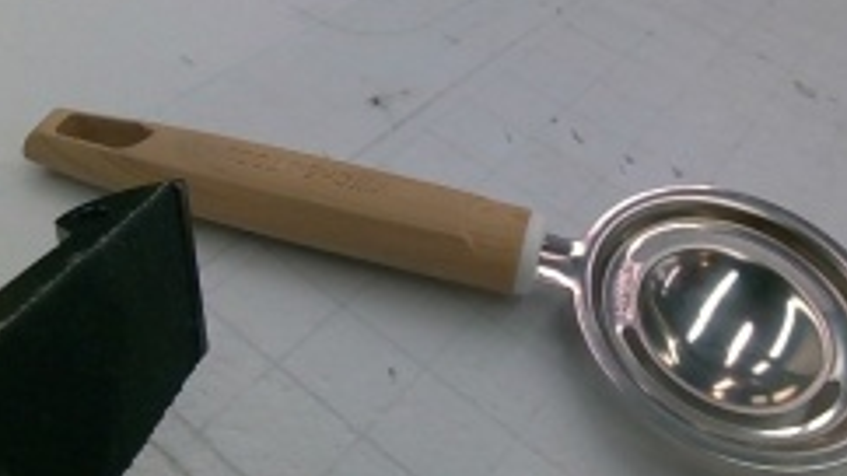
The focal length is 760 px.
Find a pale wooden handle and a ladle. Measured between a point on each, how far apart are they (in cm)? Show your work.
Pale wooden handle: pixel (376, 215), depth ≈ 16.6 cm
Ladle: pixel (736, 320), depth ≈ 17.0 cm
Offset across the image ≈ 8.3 cm
Depth offset = 17.0 − 16.6 = 0.4 cm
Distance = √(offset across the image² + depth offset²) = √(8.3² + 0.4²) = 8.3 cm
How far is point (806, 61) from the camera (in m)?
0.276
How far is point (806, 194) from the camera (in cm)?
22.1
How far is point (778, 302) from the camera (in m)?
0.176
